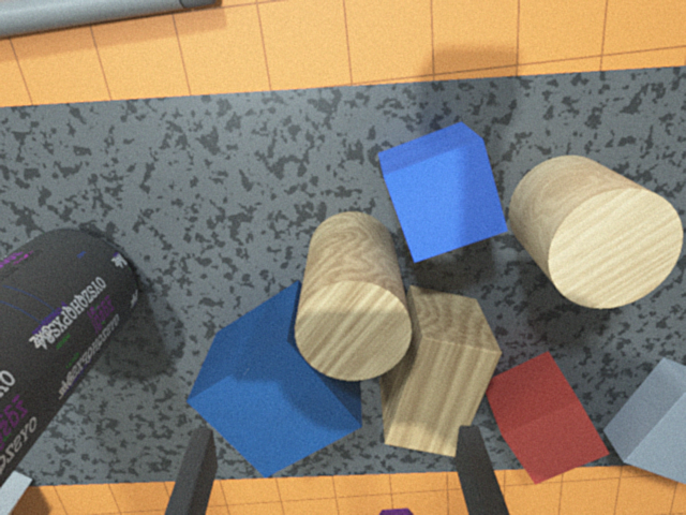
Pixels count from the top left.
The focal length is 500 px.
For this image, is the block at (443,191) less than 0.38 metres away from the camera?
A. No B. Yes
B
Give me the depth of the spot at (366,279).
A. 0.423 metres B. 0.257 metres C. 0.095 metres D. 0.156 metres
D
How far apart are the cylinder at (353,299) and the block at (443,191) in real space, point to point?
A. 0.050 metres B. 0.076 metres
A
